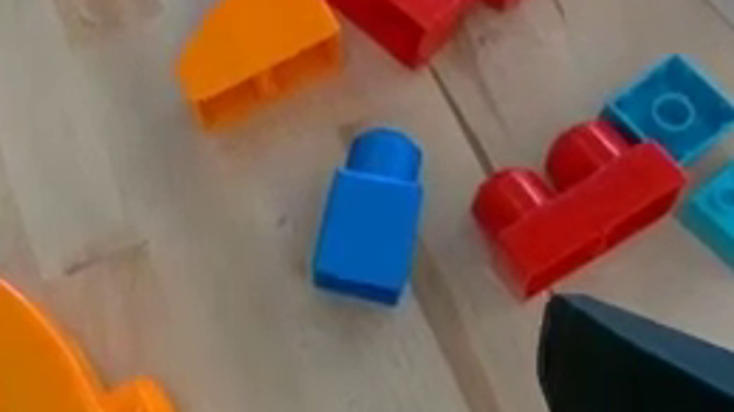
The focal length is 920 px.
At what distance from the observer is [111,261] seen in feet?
1.164

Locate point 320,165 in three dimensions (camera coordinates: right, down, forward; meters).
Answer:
(-0.019, -0.016, 0.367)

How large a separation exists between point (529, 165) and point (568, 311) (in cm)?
26.1

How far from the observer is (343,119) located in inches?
14.68

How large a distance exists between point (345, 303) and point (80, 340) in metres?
0.103

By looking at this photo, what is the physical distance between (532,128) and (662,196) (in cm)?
5.8

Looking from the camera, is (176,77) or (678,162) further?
(176,77)

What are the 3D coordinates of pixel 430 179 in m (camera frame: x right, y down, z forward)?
(0.022, -0.010, 0.366)

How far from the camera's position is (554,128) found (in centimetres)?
37.5

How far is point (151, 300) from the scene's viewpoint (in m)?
0.351

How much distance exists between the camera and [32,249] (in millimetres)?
356

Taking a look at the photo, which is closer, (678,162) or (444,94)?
(678,162)

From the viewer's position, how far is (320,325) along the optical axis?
0.349m

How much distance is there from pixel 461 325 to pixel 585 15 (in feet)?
0.440

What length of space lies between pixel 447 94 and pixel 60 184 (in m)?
0.159

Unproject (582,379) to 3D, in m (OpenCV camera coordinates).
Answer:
(0.022, 0.019, 0.107)

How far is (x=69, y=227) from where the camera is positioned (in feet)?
1.175

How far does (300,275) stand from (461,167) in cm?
7.4

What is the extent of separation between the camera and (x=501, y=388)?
0.344 meters

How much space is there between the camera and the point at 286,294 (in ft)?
1.155

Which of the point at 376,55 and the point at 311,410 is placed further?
the point at 376,55
